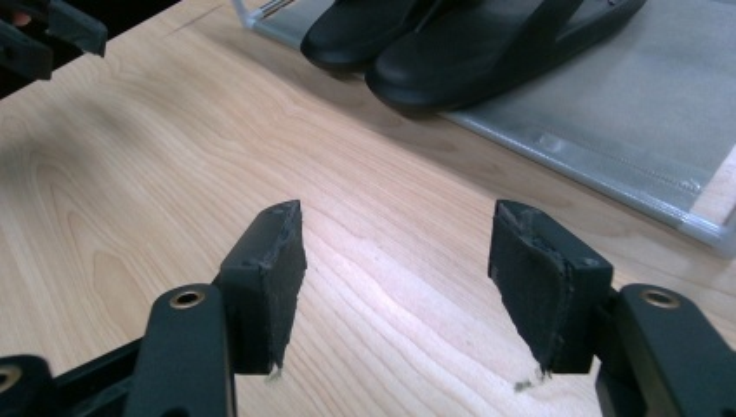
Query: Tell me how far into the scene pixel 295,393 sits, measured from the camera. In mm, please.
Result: About 190 mm from the camera.
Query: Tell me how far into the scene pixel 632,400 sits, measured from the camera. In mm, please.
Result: About 61 mm from the camera.
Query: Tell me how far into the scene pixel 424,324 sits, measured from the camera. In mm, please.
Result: About 199 mm from the camera.
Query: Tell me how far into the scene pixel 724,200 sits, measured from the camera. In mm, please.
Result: About 207 mm from the camera.
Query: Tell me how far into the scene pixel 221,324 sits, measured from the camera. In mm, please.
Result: About 60 mm from the camera.
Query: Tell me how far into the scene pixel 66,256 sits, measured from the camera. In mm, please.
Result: About 272 mm from the camera.
